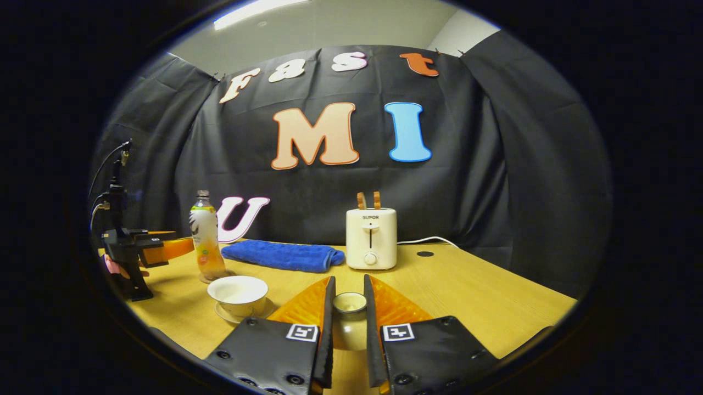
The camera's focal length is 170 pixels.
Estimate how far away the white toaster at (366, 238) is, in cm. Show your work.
True span ≈ 13.1 cm
Opposite edges: (346, 238), (396, 238)
Span in pixels = 396 - 346 = 50 px
Distance from the camera = focal length · true span / span in pixels = 170 · 13.1 / 50 = 44.5 cm
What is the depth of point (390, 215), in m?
0.43
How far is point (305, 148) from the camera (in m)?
0.73
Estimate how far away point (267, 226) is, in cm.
81.0
